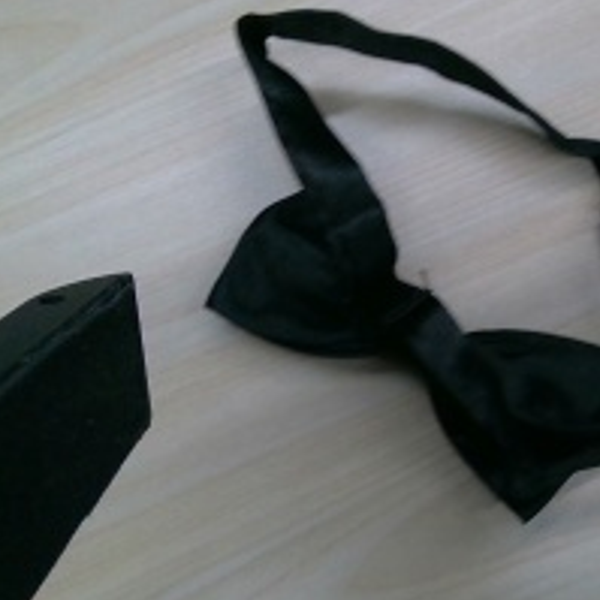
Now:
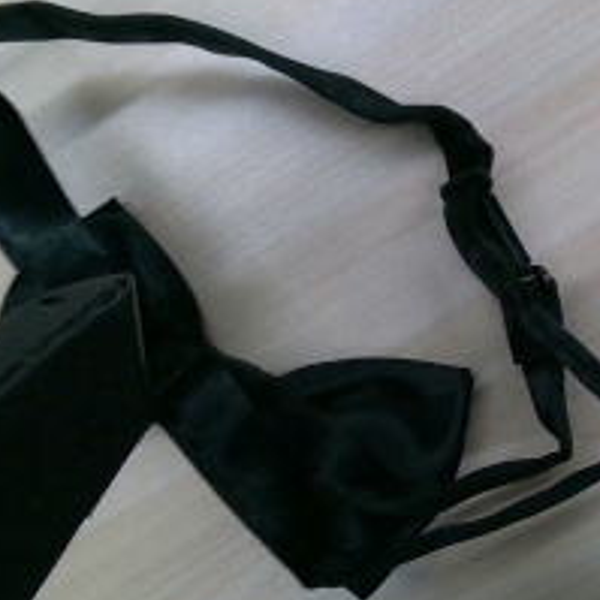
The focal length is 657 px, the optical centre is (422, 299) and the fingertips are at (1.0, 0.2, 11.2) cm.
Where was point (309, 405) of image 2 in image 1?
[496, 356]
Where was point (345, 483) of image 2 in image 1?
[530, 413]
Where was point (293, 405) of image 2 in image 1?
[483, 353]
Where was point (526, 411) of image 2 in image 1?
out of view
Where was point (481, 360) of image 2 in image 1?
out of view
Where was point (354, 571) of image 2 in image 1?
[530, 486]
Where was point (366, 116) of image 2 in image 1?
[559, 142]
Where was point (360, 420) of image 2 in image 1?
[530, 375]
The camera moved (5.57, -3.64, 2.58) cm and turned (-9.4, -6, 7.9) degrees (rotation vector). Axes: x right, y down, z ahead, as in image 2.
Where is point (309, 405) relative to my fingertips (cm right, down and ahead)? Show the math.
Match in image 1: (496, 356)
Lens distortion: small
Without the rotation = (496, 356) rotated by (9.4, 6, -7.9) degrees = (567, 233)
Disparity in x = 567 - 309 = 258 px
Pixels from centre = 567 - 422 = 145 px
Depth = (focal length * move right - pixels from centre * move ahead) / disparity = (657 * 5.57 - 145 * 2.58) / 258 = (3659.49 - 374.1) / 258 = 3285.39 / 258 = 12.7 cm
Right of the camera = (x - centre x) * depth / focal length = (309 - 422) * 12.7 / 657 = -2.2 cm
Down from the camera = (y - centre y) * depth / focal length = (405 - 299) * 12.7 / 657 = 2.0 cm
From the fingertips = (right, down, depth) - fingertips = (-2.2, 2.0, 12.7) - (1.0, 0.2, 11.2) = (-3.2, 1.8, 1.5) cm
Would the fingertips close on that exact spot? no
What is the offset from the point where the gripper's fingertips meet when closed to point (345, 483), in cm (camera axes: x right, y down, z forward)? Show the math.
Match in image 1: (530, 413)
Lens distortion: small
Without the rotation = (530, 413) rotated by (9.4, 6, -7.9) degrees = (608, 285)
Disparity in x = 608 - 345 = 263 px
Pixels from centre = 608 - 422 = 186 px
Depth = (focal length * move right - pixels from centre * move ahead) / disparity = (657 * 5.57 - 186 * 2.58) / 263 = (3659.49 - 479.88) / 263 = 3179.61 / 263 = 12.1 cm
Right of the camera = (x - centre x) * depth / focal length = (345 - 422) * 12.1 / 657 = -1.4 cm
Down from the camera = (y - centre y) * depth / focal length = (483 - 299) * 12.1 / 657 = 3.4 cm
From the fingertips = (right, down, depth) - fingertips = (-1.4, 3.4, 12.1) - (1.0, 0.2, 11.2) = (-2.4, 3.2, 0.9) cm
Would the fingertips close on that exact spot? no
